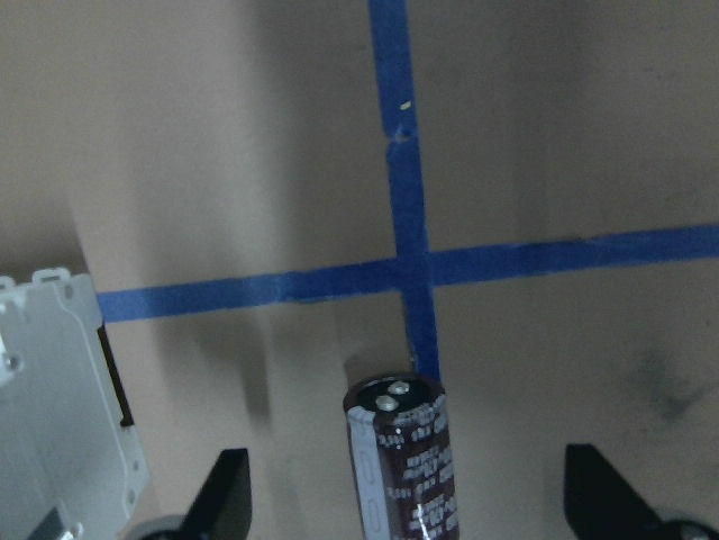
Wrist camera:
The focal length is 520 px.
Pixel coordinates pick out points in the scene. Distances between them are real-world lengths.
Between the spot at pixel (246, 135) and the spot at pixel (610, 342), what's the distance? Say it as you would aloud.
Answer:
thirteen centimetres
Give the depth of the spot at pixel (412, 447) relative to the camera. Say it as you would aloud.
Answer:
fourteen centimetres
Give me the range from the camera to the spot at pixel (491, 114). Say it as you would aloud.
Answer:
fifteen centimetres
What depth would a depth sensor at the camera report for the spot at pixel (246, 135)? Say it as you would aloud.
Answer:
fifteen centimetres
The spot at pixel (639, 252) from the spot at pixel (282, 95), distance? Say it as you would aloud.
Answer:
twelve centimetres
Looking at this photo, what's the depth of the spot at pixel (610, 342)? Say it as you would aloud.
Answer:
sixteen centimetres
